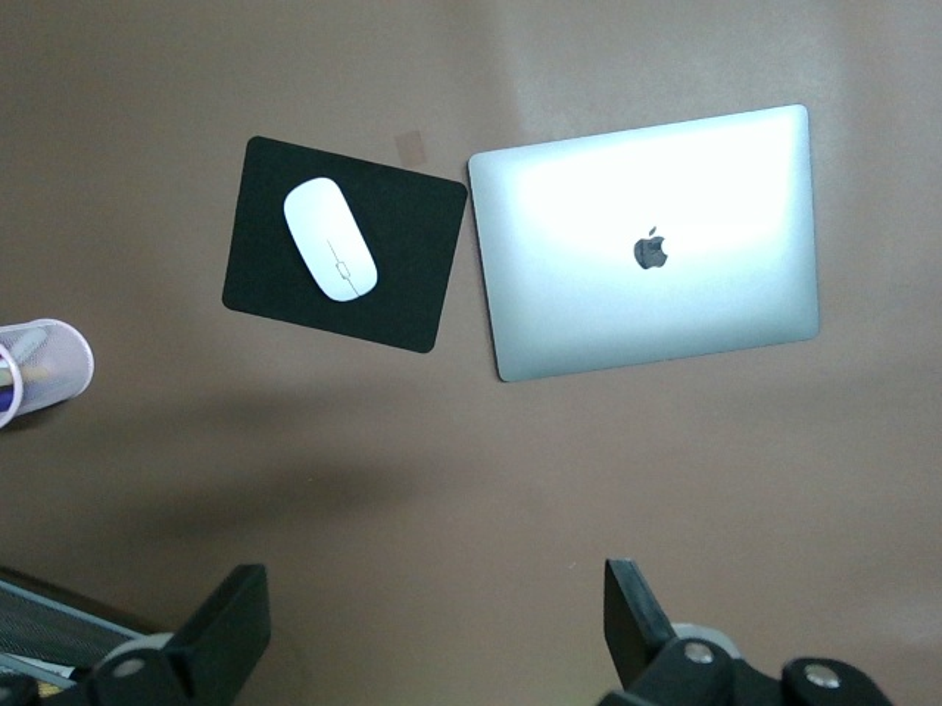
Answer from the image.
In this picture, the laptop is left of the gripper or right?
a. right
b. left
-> a. right
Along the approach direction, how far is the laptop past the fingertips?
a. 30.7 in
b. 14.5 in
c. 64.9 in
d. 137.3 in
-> b. 14.5 in
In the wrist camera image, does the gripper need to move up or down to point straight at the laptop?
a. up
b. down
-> a. up
